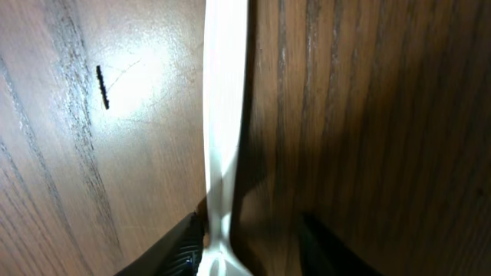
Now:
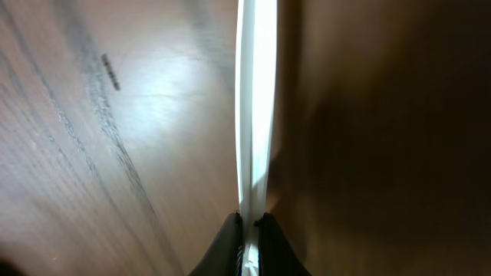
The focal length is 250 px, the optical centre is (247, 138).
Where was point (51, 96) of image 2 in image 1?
[15, 98]
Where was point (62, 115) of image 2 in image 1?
[25, 122]
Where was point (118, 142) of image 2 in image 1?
[92, 165]
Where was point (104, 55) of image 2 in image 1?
[99, 66]
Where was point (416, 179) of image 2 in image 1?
[408, 249]
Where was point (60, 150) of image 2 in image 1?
[11, 161]
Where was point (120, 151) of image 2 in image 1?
[92, 174]
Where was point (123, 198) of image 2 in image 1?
[84, 226]
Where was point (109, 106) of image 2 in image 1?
[90, 124]
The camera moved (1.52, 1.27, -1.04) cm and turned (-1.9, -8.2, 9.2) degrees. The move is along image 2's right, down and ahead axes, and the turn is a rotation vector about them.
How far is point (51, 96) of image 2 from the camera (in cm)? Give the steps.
Match in image 1: (15, 98)
Lens distortion: small
Without the rotation = (15, 98) rotated by (1.9, 8.2, -9.2) degrees = (70, 125)
Disparity in y = 125 - 96 = 29 px
Pixels from centre = 125 - 138 = -13 px
Depth = (focal length * move down - pixels from centre * move ahead) / disparity = (250 * 1.27 - (-13) * (-1.04)) / 29 = (317.5 - 13.52) / 29 = 303.98 / 29 = 10.5 cm
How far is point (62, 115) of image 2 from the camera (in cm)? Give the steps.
Match in image 1: (25, 122)
Lens distortion: small
Without the rotation = (25, 122) rotated by (1.9, 8.2, -9.2) degrees = (82, 145)
Disparity in y = 145 - 115 = 30 px
Pixels from centre = 145 - 138 = 7 px
Depth = (focal length * move down - pixels from centre * move ahead) / disparity = (250 * 1.27 - 7 * (-1.04)) / 30 = (317.5 - (-7.28)) / 30 = 324.78 / 30 = 10.8 cm
